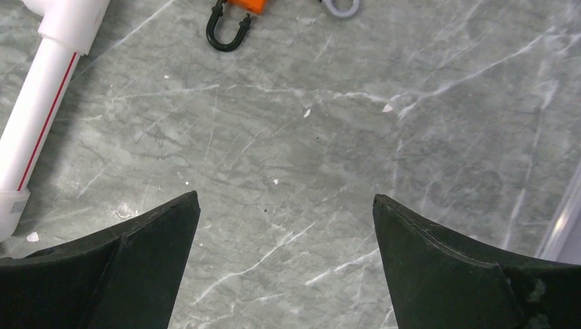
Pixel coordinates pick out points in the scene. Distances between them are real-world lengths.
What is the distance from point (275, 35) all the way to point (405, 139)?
15.3 cm

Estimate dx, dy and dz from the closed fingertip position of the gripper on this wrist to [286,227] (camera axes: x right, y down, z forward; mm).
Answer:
(-3, 40, 122)

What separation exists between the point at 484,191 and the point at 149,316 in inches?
11.58

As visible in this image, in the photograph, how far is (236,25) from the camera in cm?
26.6

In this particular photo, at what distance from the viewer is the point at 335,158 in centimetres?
27.3

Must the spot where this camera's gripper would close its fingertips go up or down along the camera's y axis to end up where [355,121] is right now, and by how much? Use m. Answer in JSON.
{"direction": "up", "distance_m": 0.057}

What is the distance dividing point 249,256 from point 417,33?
0.845ft

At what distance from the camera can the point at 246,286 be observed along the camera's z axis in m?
0.270

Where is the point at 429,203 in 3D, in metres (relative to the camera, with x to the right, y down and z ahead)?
(0.126, 0.038, 0.279)

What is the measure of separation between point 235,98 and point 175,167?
8.2 centimetres

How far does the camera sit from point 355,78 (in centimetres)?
27.3

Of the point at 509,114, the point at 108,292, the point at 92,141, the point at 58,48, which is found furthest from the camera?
the point at 509,114

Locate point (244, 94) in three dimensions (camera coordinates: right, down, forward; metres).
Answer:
(-0.046, -0.062, 0.267)

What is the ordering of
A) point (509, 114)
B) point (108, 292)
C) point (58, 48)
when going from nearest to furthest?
1. point (108, 292)
2. point (58, 48)
3. point (509, 114)

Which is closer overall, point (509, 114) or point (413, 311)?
point (413, 311)

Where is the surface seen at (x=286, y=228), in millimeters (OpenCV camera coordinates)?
(-9, 60, 271)

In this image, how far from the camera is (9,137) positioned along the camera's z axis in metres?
0.231

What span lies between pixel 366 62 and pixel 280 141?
0.354 ft

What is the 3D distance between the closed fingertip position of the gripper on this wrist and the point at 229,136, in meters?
0.136

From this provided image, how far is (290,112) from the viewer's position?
0.270 meters

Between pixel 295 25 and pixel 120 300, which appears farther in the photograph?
pixel 295 25

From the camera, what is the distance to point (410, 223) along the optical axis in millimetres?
102

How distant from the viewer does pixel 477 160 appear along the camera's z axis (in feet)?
0.924

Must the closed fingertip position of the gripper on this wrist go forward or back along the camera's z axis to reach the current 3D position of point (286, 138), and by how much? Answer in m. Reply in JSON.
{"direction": "forward", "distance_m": 0.121}

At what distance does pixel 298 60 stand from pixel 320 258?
18.2 cm

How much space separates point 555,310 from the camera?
0.158 feet
